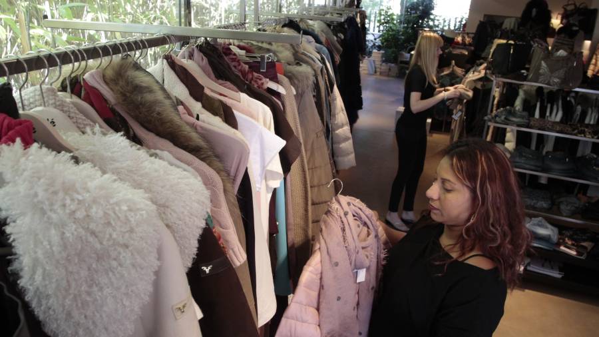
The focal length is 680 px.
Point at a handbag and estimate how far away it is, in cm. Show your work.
Position in the image: (558, 70)
Endpoints: (530, 69), (584, 70)
Size in the image = √((584 - 530)² + (70 - 69)²) = 54 px
Physical size ≈ 34.3 cm
Depth = focal length · physical size / size in the image = 680 · 34.3 / 54 = 431.9 cm
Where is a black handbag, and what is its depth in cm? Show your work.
Position in the image: (510, 57)
Endpoints: (491, 66), (532, 46)
Size in the image = √((532 - 491)² + (66 - 46)²) = 46 px
Physical size ≈ 32.7 cm
Depth = focal length · physical size / size in the image = 680 · 32.7 / 46 = 483.4 cm
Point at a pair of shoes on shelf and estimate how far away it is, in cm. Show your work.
Position in the image: (559, 164)
Endpoints: (543, 158), (576, 171)
Size in the image = √((576 - 543)² + (171 - 158)²) = 35 px
Physical size ≈ 24.0 cm
Depth = focal length · physical size / size in the image = 680 · 24.0 / 35 = 466.3 cm
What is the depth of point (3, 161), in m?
2.04
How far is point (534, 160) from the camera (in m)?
4.66
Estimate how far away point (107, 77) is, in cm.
251.3
